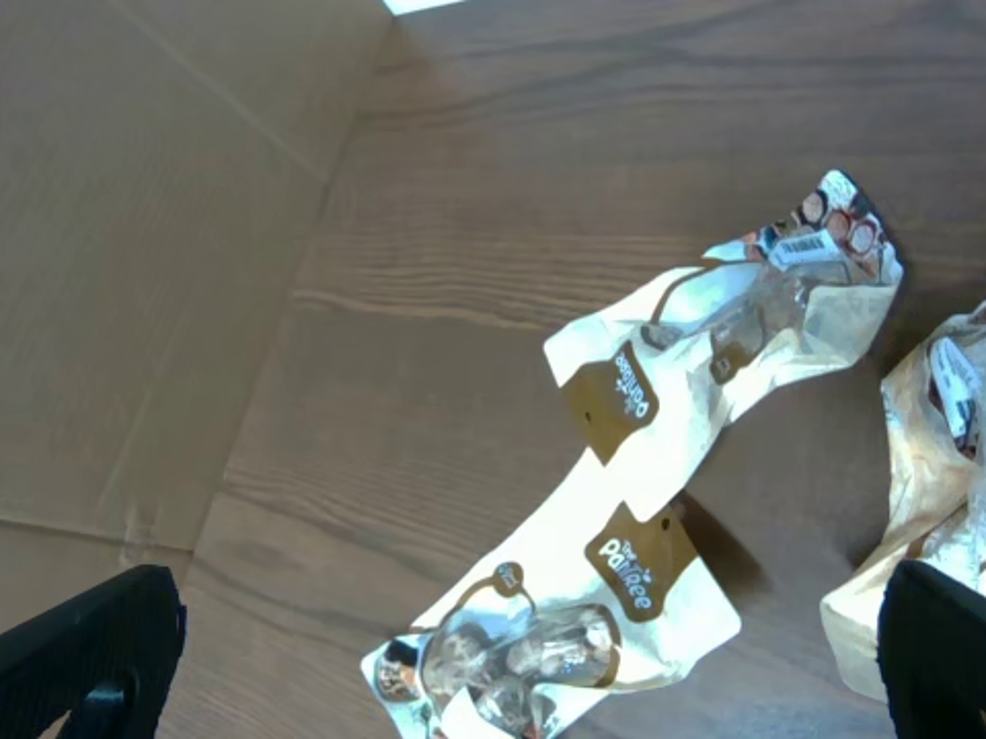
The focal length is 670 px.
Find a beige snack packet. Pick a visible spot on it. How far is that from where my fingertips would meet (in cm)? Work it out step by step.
Where the fingertips would meet: pixel (489, 606), depth ≈ 9.5 cm
Beige snack packet: pixel (752, 319), depth ≈ 39.8 cm
Ahead = object depth − fingertip depth = 39.8 − 9.5 = 30.3 cm
Right of the fingertips ≈ 15.4 cm
Down from the fingertips ≈ -6.4 cm
Total distance = √(ahead² + right² + down²) = √(30.3² + 15.4² + (-6.4)²) = 34.6 cm
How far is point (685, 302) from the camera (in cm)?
44.7
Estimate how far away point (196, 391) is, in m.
0.59
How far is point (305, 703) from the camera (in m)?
0.49
